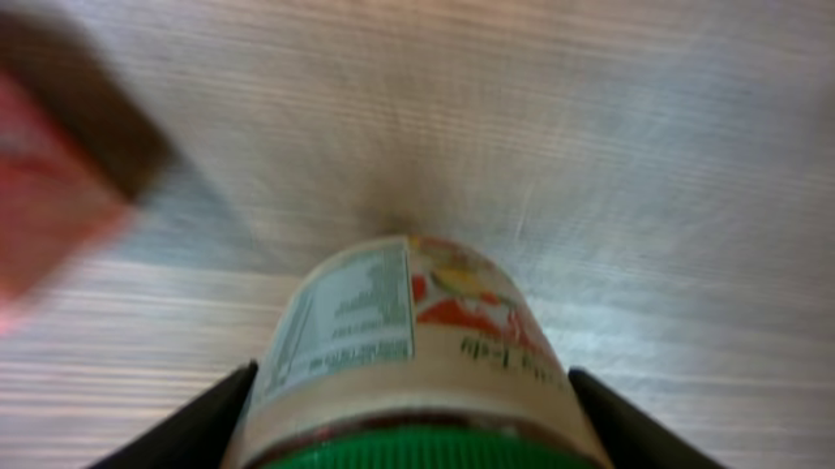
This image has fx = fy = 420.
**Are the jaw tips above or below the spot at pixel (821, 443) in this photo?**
The jaw tips appear above the spot at pixel (821, 443) in the photo.

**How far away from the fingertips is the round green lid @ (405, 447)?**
Something like 42 mm.

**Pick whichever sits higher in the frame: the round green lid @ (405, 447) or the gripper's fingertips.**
The gripper's fingertips are higher in the frame.

